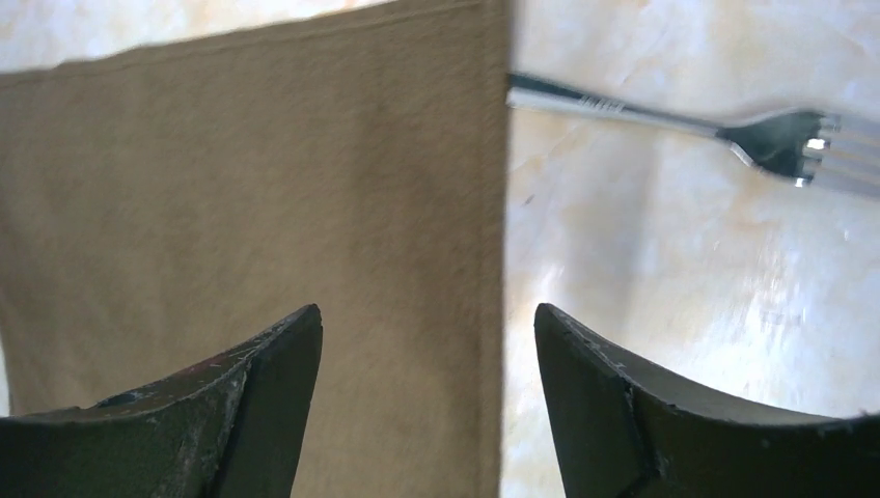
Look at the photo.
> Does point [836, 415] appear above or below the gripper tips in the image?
below
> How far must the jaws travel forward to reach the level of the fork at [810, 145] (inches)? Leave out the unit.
1.8
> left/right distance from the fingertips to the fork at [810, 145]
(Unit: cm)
right: 13.1
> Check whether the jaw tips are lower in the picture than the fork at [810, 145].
yes
